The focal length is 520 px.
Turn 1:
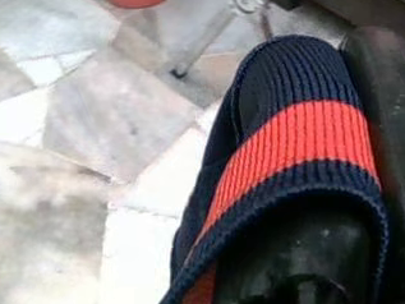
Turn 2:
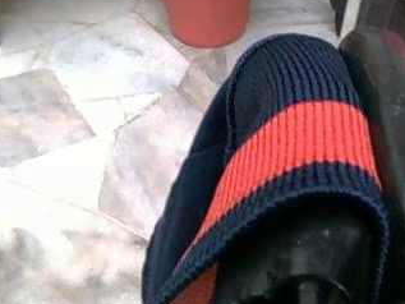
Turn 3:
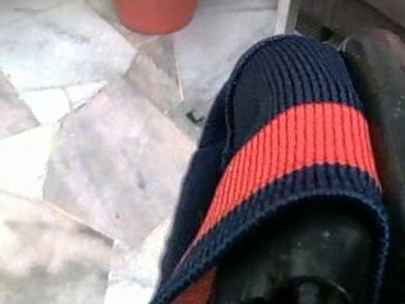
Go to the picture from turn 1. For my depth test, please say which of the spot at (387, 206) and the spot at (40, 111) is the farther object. The spot at (40, 111) is the farther one.
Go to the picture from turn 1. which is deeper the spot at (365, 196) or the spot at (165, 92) The spot at (165, 92) is deeper.
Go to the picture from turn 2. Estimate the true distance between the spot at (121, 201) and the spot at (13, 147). Best guess: 250 millimetres.
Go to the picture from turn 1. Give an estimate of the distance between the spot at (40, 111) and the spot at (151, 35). About 319 millimetres.
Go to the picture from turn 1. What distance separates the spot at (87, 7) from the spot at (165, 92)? I'd say 369 millimetres.
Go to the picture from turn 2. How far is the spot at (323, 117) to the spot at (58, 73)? 1156 millimetres or so.
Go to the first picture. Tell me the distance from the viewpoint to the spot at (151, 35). Somewhere near 1244 millimetres.
